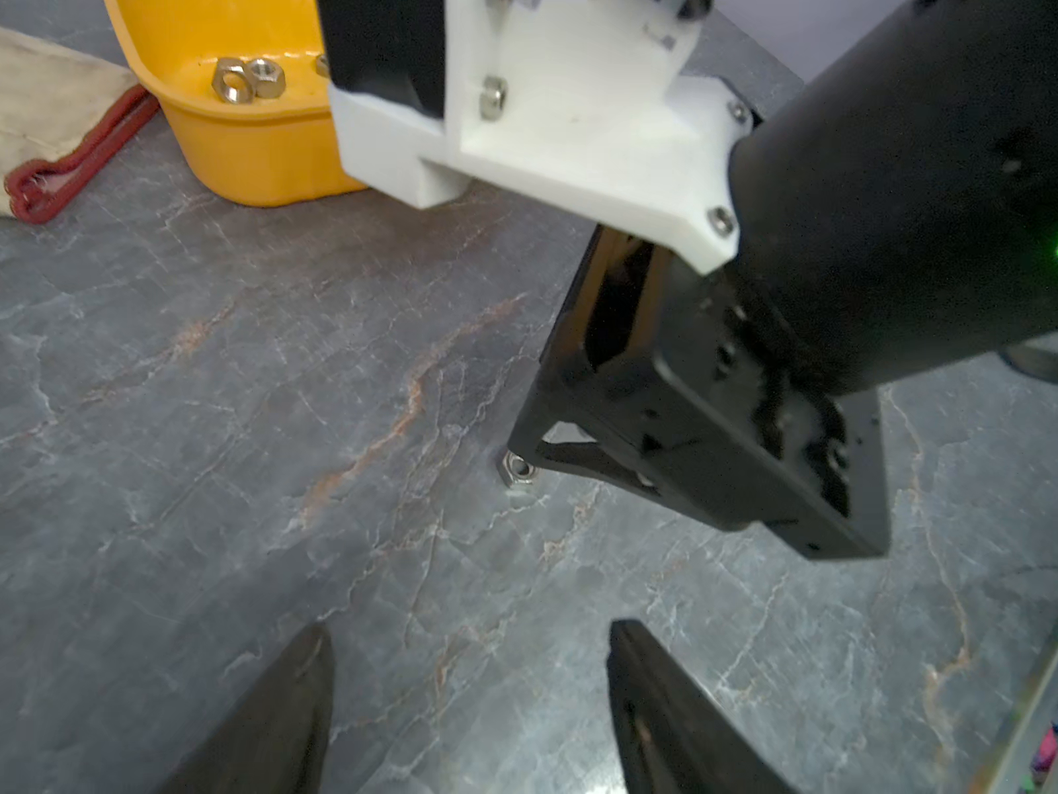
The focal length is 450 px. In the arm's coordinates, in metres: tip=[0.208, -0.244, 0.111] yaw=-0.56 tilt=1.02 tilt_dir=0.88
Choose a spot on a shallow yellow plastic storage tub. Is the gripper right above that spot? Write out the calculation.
Shallow yellow plastic storage tub: at (259, 150)
Going straight down, the gripper lands at: (413, 659)
Offset right in the image ≈ -0.097 m
Offset up in the image ≈ 0.209 m
Image right, in the arm's axes = (cos(yaw), sin(yaw)) = (cos(-0.56), sin(-0.56)) = (0.847, -0.531)
Image up, in the arm's axes = (-sin(yaw), cos(yaw)) = (0.531, 0.847)
Move = offset right × image right + offset up × image up = -0.097 × (0.847, -0.531) + 0.209 × (0.531, 0.847) = (0.029, 0.229) m
Goal = tip + move = (0.208, -0.244) + (0.029, 0.229) = (0.237, -0.015) m
Distance to move = √(0.029² + 0.229²) = 0.231 m
Lined up (within 0.02 m)? 0.231 ≥ 0.02, so no
